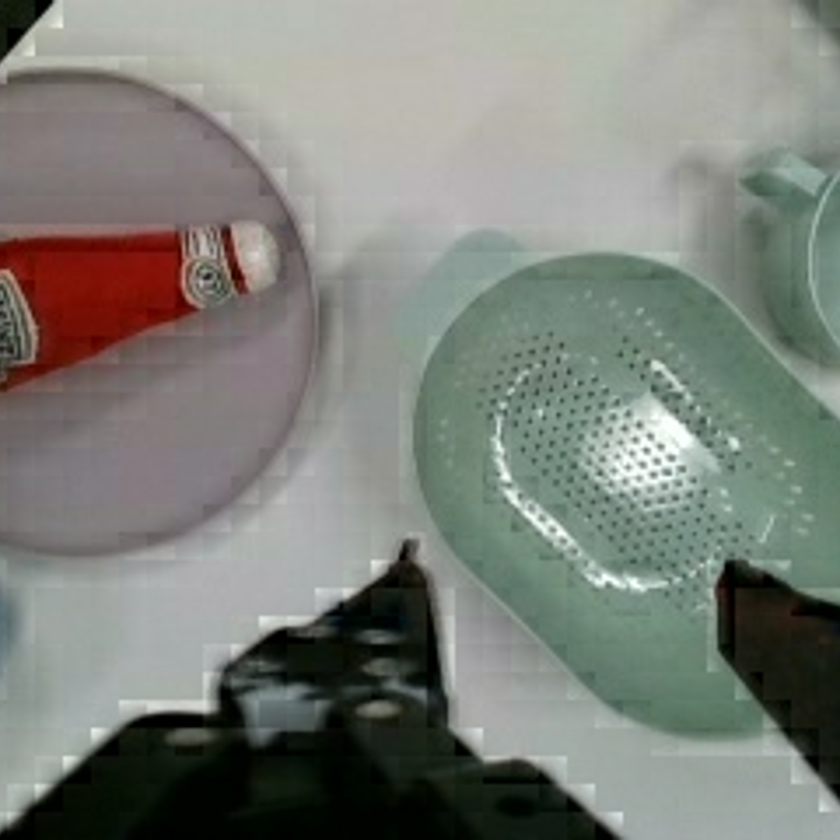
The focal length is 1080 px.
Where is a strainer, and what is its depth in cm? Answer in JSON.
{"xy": [631, 453], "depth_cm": 55.4}
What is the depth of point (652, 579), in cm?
55.1
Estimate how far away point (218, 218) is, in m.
0.575
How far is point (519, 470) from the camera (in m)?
0.553
